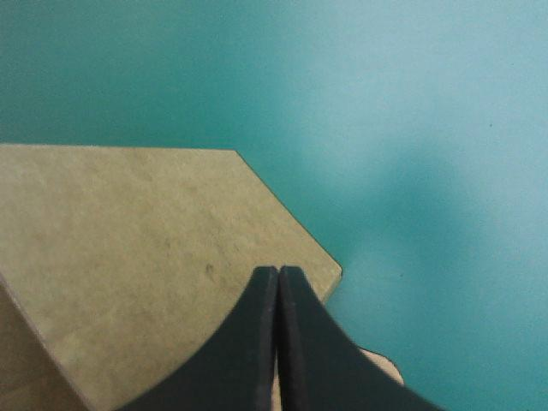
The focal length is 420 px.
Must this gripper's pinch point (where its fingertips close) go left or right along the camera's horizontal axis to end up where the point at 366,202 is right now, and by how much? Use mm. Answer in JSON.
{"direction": "right", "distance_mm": 53}

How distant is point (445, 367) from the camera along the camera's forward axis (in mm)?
237

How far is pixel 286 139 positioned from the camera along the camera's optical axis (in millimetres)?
258

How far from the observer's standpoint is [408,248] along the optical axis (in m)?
0.239

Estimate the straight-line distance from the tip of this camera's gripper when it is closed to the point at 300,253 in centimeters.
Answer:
10.4

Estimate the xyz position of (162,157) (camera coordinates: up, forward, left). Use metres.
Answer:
(0.012, 0.189, 0.049)

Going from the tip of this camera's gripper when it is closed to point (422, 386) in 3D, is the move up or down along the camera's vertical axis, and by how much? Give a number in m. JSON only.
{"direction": "down", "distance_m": 0.082}

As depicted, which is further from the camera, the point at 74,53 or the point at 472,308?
the point at 74,53

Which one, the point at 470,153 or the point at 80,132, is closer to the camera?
the point at 470,153

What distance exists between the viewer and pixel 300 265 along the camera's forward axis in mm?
214

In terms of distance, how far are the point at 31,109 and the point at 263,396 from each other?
1.084 ft

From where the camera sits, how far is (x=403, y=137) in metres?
0.236

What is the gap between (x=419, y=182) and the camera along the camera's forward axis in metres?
0.235

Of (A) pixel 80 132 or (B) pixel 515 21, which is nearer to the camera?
(B) pixel 515 21

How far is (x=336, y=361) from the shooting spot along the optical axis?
0.243 feet

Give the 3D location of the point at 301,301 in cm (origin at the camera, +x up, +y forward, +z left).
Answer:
(-2.6, 9.6, -0.7)

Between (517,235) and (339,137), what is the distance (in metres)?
0.106

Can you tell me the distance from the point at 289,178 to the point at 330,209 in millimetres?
31

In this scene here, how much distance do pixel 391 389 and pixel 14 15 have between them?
371 mm

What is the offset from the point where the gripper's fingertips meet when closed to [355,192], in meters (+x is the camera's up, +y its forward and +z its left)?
(0.028, 0.124, -0.047)

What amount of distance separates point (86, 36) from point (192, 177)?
6.83 inches

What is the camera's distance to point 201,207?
0.599 feet

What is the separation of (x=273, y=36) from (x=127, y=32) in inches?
4.18

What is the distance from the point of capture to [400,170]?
0.779ft

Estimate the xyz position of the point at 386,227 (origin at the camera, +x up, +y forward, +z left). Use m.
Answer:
(-0.024, 0.242, -0.065)
